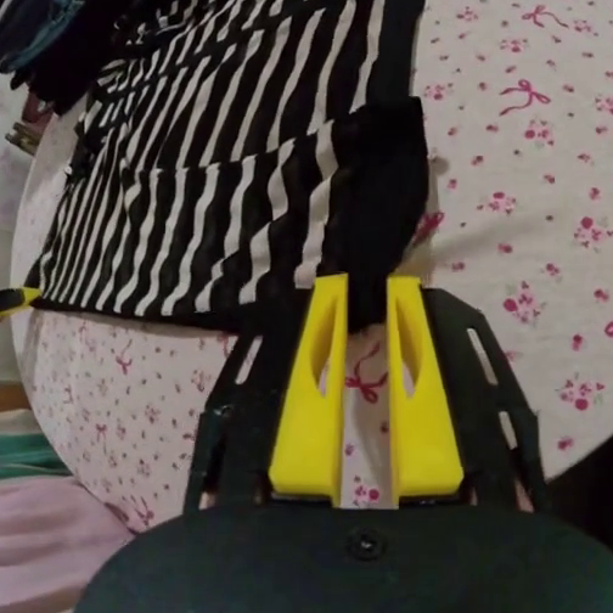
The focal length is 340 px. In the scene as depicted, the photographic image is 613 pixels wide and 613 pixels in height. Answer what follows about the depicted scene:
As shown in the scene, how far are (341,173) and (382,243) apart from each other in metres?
0.050

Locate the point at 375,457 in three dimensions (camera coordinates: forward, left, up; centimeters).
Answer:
(15.2, -3.1, -7.3)

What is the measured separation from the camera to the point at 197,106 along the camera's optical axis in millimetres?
276

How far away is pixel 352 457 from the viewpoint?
0.158m

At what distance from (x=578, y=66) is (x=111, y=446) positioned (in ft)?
1.457

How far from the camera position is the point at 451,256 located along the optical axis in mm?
149

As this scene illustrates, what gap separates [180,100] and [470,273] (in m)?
0.320

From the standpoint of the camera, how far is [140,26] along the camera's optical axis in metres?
0.388

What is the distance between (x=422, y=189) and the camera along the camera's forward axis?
5.98 inches

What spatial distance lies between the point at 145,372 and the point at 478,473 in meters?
0.252

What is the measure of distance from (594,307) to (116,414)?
34.1cm

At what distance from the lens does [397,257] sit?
0.511ft

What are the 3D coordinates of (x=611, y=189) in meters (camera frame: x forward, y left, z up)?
(0.111, -0.142, 0.054)

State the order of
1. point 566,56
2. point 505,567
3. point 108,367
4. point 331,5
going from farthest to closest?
point 108,367
point 331,5
point 566,56
point 505,567

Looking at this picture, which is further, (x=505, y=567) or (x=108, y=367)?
(x=108, y=367)

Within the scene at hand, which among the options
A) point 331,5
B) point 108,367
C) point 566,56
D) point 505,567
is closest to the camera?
point 505,567

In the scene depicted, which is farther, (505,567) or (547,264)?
(547,264)

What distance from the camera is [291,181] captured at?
195 mm

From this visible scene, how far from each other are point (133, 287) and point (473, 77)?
29.7 cm

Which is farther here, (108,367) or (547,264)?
(108,367)

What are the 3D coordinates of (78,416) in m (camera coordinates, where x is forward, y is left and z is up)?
(0.307, 0.240, -0.115)

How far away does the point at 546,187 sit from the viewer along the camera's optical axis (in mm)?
129

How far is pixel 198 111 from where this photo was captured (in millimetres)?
272
